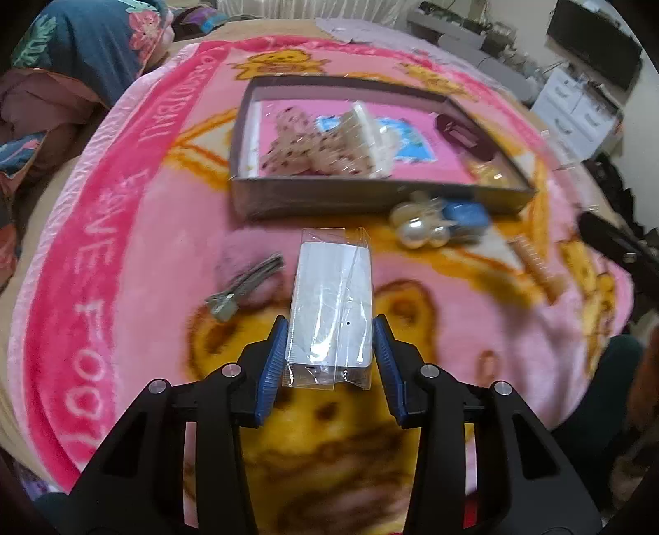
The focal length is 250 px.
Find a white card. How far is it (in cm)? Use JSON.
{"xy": [332, 309], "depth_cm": 11.8}
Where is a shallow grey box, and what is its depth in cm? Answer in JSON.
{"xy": [313, 198], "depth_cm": 16.8}
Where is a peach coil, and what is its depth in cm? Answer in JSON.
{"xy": [536, 268], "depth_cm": 17.8}
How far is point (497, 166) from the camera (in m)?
0.257
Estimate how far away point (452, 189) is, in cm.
17.9
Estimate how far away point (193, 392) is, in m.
0.068
